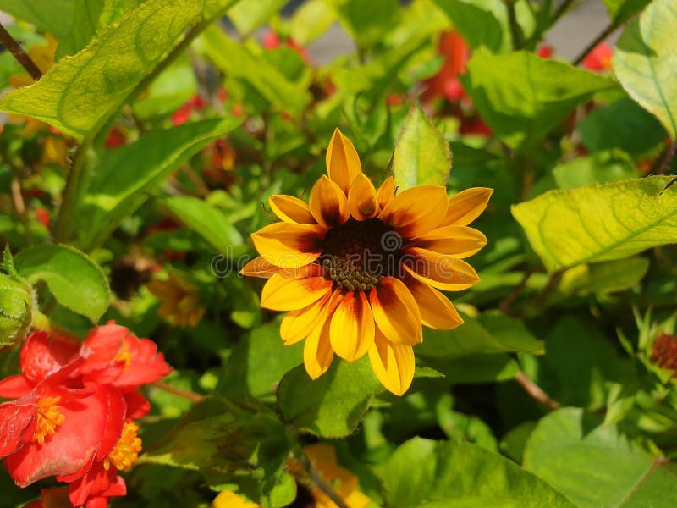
Input: Find the depth of the green leaf at column 140, row 175. Use centimeters. Format: JSON
Output: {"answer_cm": 38.4}
Input: Depth to the sunlit leaf at column 67, row 278, please. Use centimeters. Format: JSON
Output: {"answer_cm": 33.6}
Input: distance camera the yellow-green leaf at column 421, row 153
Use centimeters. Format: JSON
Output: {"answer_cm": 34.8}
Input: How far does the flower disc florets lie from the point of view of this shot, in centimeters? Format: JSON
Output: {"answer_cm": 33.3}
Input: Of the sunflower at column 365, row 266 and the surface at column 519, row 77, which one is farther from the camera? Format: JSON
Output: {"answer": "surface at column 519, row 77"}
Input: I'd like the distance from the camera to the surface at column 297, row 418. Use centimeters. Format: JSON
Output: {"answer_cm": 34.3}
Input: Depth to the surface at column 518, row 96, please. Use centimeters. Format: JSON
Output: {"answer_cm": 39.8}
